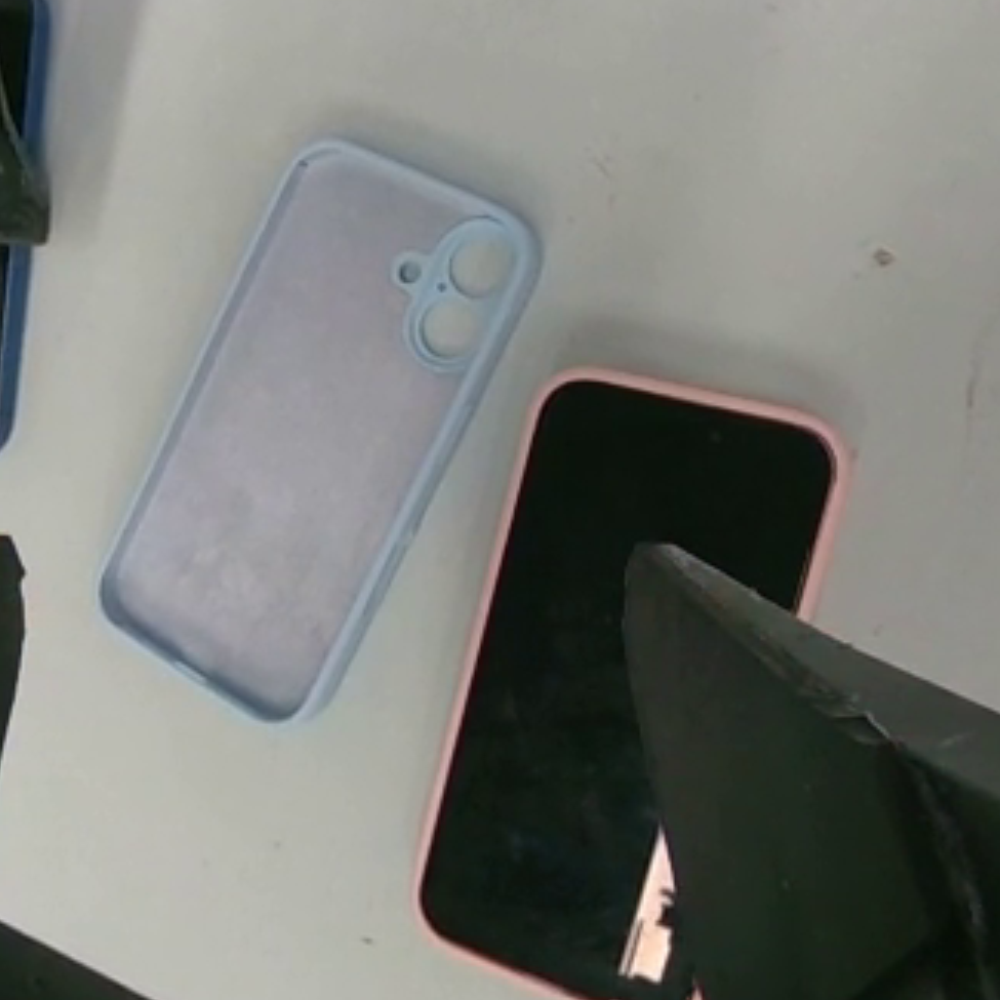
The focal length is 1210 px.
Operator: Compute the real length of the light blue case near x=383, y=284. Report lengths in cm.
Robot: 15.4 centimeters
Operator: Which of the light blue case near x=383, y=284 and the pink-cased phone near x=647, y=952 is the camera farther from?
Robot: The light blue case
